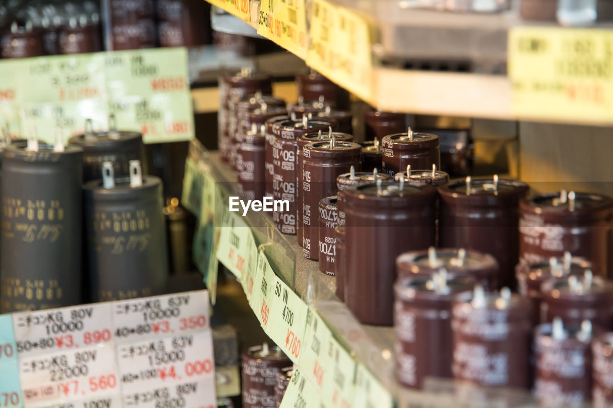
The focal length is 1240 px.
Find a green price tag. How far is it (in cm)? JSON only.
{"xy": [287, 320], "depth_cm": 45.9}
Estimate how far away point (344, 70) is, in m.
0.39
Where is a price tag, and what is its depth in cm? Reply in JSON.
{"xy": [62, 329], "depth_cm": 53.6}
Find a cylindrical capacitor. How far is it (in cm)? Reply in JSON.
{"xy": [382, 242], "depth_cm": 39.9}
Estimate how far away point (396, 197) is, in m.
0.40
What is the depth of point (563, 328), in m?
0.36
